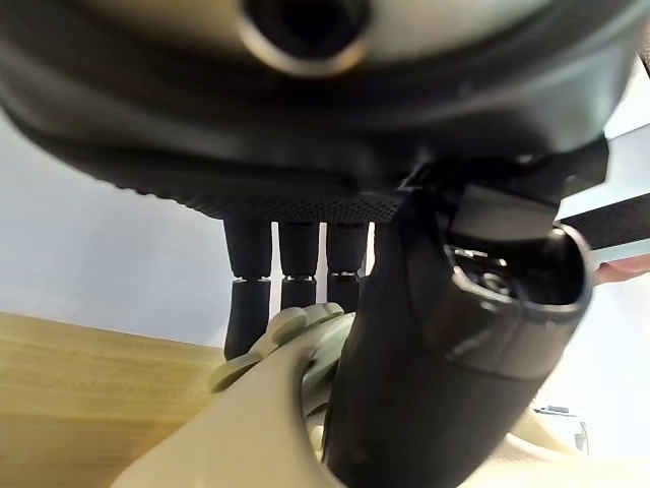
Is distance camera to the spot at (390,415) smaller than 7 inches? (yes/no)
yes
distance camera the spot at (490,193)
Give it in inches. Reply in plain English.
The distance from the camera to the spot at (490,193) is 2.2 inches.
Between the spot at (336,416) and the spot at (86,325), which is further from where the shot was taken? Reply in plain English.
When the spot at (86,325) and the spot at (336,416) are compared by camera distance, the farther is the spot at (86,325).
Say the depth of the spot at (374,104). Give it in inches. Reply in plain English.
The photo places the spot at (374,104) at a depth of 1.9 inches.
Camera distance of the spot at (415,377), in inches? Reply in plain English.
Along the camera's viewing axis, the spot at (415,377) is 2.5 inches out.
